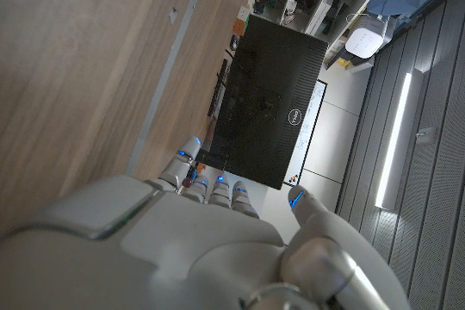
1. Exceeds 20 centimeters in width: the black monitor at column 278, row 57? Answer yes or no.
yes
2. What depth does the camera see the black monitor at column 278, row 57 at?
around 77.8 centimeters
